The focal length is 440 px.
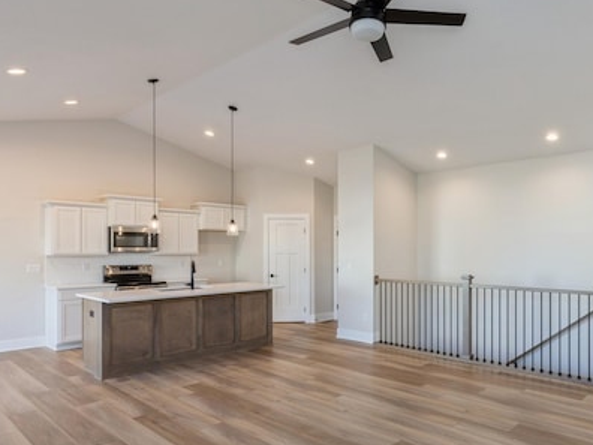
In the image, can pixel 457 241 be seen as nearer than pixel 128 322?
No

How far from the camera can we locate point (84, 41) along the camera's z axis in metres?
4.37

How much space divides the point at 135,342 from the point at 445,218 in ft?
16.0

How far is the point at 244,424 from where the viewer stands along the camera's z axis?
3610mm

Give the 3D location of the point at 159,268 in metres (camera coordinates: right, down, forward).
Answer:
(-2.32, 0.84, 8.10)

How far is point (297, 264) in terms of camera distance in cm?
873

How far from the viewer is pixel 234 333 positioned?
620 cm

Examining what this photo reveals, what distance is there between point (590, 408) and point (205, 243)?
275 inches

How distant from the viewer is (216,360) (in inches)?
229

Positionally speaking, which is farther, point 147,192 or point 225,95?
point 147,192

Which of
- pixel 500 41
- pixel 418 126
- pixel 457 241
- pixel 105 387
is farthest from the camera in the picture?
pixel 457 241

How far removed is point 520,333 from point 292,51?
5.06m

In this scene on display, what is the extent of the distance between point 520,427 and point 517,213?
3.84 m

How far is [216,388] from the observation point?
4604 mm

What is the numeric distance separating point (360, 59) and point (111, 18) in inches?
86.8

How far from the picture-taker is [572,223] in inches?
219

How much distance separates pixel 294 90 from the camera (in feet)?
18.1

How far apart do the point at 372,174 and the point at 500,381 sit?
3.50 m

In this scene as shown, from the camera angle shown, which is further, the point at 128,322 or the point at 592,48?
the point at 128,322

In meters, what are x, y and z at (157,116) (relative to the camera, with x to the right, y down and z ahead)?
(-2.06, -1.61, 7.31)

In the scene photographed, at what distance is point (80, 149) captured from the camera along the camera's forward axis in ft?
24.8

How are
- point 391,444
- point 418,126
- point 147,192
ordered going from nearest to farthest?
point 391,444 → point 418,126 → point 147,192

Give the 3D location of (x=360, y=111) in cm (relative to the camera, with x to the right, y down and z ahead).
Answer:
(85, -142, 568)
